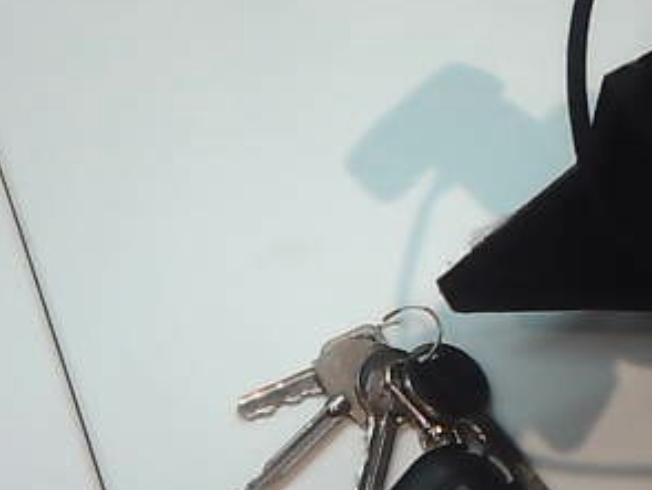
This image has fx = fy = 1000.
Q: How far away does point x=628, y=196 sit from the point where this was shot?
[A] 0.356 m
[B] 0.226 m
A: B
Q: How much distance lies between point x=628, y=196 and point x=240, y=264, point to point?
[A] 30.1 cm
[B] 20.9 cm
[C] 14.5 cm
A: C
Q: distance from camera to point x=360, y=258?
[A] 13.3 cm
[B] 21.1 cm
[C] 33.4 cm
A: C
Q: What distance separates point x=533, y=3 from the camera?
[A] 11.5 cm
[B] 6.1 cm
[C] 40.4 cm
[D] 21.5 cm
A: C
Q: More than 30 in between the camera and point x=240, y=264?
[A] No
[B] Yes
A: A
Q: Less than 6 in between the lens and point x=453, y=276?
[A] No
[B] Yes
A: A
